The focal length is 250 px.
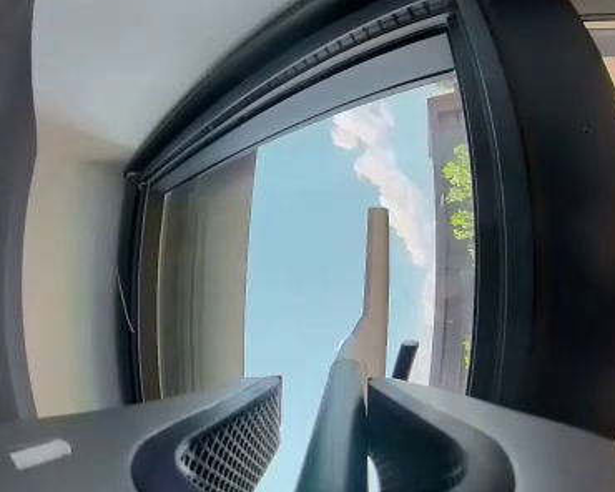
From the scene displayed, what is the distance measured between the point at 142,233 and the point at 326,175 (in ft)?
1.62

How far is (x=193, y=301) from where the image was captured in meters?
0.64

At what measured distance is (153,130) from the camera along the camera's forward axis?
426 millimetres

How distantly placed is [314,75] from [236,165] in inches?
12.65

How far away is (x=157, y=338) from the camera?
61.7cm

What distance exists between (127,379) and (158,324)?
170 mm

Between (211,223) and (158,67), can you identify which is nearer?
(158,67)

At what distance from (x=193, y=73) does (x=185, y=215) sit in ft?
1.41

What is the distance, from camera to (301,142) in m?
0.39

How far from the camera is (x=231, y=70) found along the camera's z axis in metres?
0.26

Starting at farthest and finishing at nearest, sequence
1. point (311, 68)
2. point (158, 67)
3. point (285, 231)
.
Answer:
point (285, 231) > point (158, 67) > point (311, 68)

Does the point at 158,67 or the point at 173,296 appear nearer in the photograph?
the point at 158,67

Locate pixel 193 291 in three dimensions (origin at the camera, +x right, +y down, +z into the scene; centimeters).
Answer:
(-30.1, 11.8, 63.4)

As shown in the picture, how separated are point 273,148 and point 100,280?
590 millimetres

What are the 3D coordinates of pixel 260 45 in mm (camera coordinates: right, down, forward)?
(-53, -210, 227)

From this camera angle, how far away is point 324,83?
9.28 inches

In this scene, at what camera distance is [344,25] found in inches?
7.09

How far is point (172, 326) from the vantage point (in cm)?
66.0

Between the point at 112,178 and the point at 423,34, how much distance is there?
791 mm

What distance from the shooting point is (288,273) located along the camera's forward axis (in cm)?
44.0

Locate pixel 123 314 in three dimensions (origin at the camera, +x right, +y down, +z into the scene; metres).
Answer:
(-0.463, 0.166, 0.551)

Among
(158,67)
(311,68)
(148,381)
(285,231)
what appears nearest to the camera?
(311,68)
